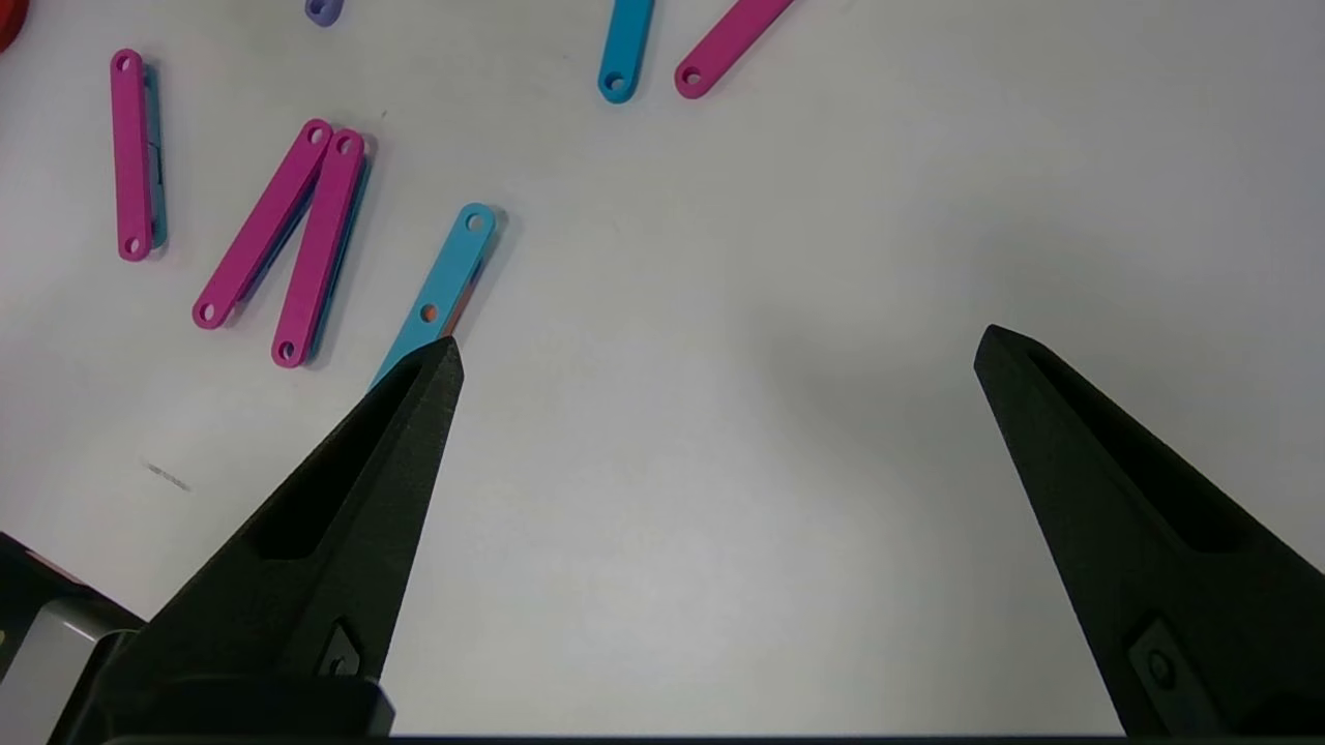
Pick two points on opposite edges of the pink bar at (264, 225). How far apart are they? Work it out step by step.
Real span: about 12.8 cm
Edges: (202, 327), (327, 124)
Apparent span = sqrt((327 - 202)^2 + (327 - 124)^2) = 238 px
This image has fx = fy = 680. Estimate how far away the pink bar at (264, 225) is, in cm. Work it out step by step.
Depth = focal length * real span / apparent span = 680 * 12.8 / 238 = 36.6 cm
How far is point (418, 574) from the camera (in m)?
0.325
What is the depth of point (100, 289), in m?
0.392
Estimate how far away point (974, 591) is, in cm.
27.2
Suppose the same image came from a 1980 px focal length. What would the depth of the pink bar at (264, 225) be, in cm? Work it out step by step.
Depth = focal length * real span / apparent span = 1980 * 12.8 / 238 = 106.5 cm
